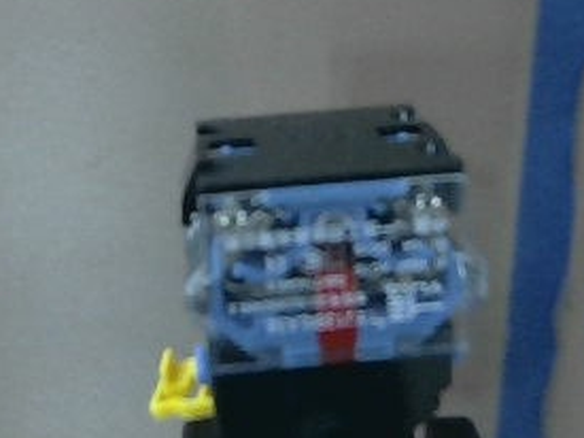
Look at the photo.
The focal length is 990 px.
### Quick sanity check: the surface at (370, 394) more than 30 cm out from the camera?
Options: No | Yes
No

### Estimate how far from the lens the surface at (459, 194) is.
Options: 21 cm | 12 cm | 7 cm | 36 cm
12 cm

### Estimate depth: the surface at (345, 324).
Options: 12 cm | 19 cm | 8 cm | 5 cm
12 cm

